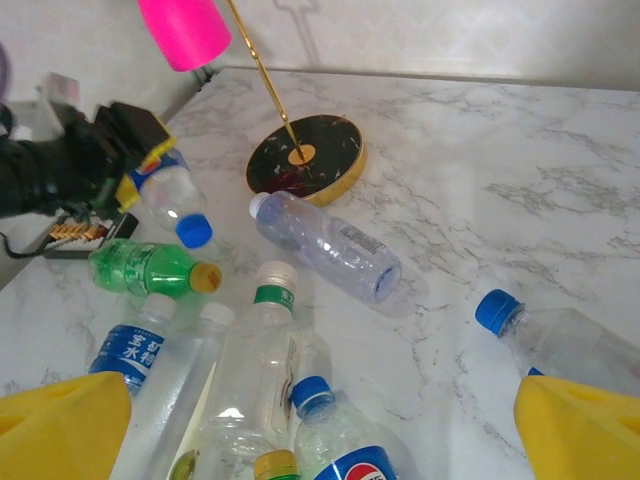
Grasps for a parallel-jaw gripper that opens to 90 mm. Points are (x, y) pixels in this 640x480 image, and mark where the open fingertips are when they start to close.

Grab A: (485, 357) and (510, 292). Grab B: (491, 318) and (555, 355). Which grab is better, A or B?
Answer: A

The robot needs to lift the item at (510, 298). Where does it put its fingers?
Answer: [[473, 355], [522, 294]]

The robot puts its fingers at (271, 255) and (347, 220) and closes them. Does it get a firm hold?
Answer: Yes

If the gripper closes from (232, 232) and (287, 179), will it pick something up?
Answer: No

